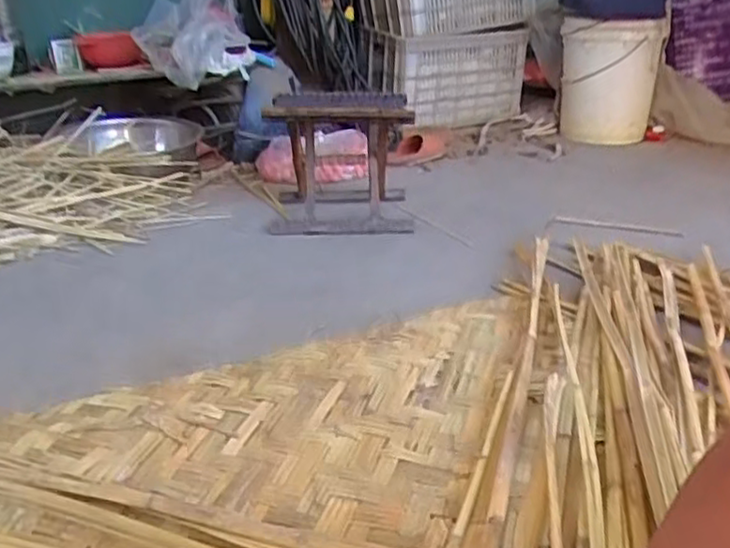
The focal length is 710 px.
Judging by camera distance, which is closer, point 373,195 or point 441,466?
point 441,466

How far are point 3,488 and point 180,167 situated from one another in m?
0.953

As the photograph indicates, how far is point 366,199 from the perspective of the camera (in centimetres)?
153.7

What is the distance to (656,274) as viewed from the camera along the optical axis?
1166mm

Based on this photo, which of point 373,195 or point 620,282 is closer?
point 620,282

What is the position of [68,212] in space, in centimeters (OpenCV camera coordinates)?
(-59.4, -12.3, 141.7)

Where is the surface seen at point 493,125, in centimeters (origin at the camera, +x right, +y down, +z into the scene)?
(36.0, -41.8, 199.3)

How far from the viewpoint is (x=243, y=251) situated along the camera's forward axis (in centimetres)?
137.5

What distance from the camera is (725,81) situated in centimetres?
194.5

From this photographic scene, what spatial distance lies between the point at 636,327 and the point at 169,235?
0.916 metres

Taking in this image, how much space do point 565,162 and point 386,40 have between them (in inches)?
21.69

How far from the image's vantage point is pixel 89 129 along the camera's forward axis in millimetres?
1736

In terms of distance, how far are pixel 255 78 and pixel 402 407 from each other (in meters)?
1.110

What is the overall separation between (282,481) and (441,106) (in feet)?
4.547

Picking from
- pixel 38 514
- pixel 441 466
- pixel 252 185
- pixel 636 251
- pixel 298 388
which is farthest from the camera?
pixel 252 185

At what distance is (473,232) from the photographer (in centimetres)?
144.4

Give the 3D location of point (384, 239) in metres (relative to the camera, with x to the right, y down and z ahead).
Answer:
(0.037, -0.066, 1.369)

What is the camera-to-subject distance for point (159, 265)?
133.4 cm

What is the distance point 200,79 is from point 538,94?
93.8 cm

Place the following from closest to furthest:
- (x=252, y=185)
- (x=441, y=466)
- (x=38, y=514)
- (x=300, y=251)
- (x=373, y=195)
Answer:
(x=38, y=514) → (x=441, y=466) → (x=300, y=251) → (x=373, y=195) → (x=252, y=185)

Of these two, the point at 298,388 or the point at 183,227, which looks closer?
the point at 298,388

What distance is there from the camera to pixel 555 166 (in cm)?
178.8

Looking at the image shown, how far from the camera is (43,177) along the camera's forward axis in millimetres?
1451
